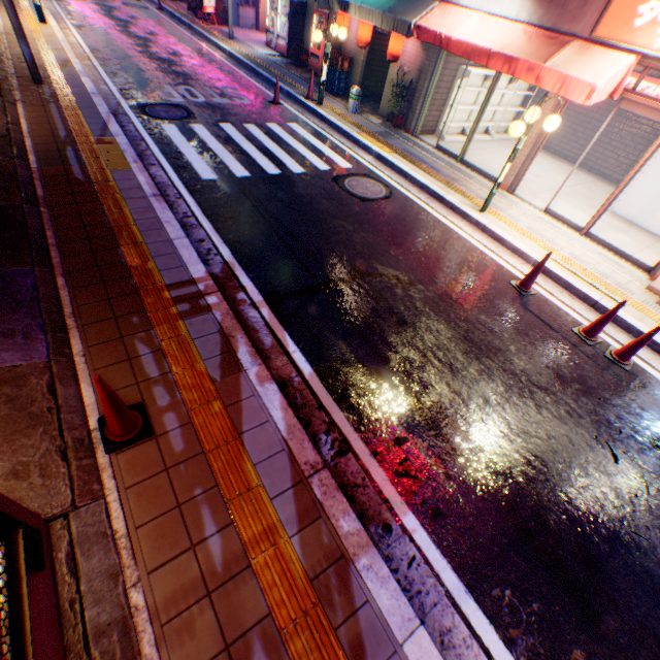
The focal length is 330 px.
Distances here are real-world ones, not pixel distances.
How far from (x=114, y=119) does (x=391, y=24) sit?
7807 mm

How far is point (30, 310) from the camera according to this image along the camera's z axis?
12.2 feet

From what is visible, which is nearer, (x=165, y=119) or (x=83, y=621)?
(x=83, y=621)

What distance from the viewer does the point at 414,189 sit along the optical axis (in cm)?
873

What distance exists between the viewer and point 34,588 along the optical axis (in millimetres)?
2000

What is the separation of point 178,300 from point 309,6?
59.1ft

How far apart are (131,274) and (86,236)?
113 cm

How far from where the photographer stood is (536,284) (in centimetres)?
667

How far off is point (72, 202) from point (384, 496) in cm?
634

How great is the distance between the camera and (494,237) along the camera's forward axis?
7.51 m

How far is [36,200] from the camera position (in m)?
5.20

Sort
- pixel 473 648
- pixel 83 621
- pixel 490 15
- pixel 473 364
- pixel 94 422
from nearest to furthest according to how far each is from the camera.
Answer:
pixel 83 621 < pixel 473 648 < pixel 94 422 < pixel 473 364 < pixel 490 15

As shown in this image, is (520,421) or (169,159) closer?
(520,421)

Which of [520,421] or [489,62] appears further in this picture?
[489,62]

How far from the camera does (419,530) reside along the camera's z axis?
3197 mm

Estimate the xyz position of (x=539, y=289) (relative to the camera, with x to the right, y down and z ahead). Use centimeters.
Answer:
(417, -81, 656)

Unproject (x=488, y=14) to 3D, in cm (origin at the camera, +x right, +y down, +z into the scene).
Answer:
(385, -766, 802)

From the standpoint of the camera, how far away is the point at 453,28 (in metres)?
8.29

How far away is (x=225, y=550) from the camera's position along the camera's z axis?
2645 mm

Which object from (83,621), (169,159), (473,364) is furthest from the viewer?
(169,159)

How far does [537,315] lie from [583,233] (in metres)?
3.88

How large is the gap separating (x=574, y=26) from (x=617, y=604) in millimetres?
9762

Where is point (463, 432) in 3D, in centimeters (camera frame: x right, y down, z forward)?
(163, 125, 402)
